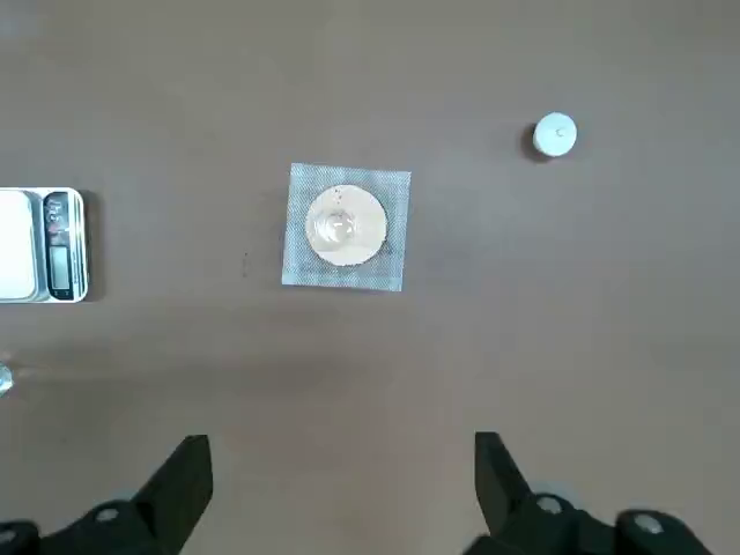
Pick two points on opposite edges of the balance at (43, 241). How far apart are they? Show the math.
Actual size ≈ 14.6 cm
Edges: (43, 189), (43, 302)
Size in pixels = 302 - 189 = 113 px
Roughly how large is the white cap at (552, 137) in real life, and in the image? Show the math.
Actual size ≈ 5.3 cm
Edges: (539, 151), (571, 119)
Size in pixels = sqrt((571 - 539)^2 + (151 - 119)^2) = 45 px
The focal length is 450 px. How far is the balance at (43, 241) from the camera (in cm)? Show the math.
Depth = focal length * actual size / size in pixels = 450 * 14.6 / 113 = 58.1 cm
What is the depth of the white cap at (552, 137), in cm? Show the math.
Depth = focal length * actual size / size in pixels = 450 * 5.3 / 45 = 53.0 cm
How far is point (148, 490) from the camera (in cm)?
10.8
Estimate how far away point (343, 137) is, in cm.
58.3
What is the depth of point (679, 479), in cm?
61.5
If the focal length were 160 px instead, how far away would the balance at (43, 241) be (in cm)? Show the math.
Depth = focal length * actual size / size in pixels = 160 * 14.6 / 113 = 20.7 cm
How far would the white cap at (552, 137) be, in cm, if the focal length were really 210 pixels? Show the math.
Depth = focal length * actual size / size in pixels = 210 * 5.3 / 45 = 24.7 cm
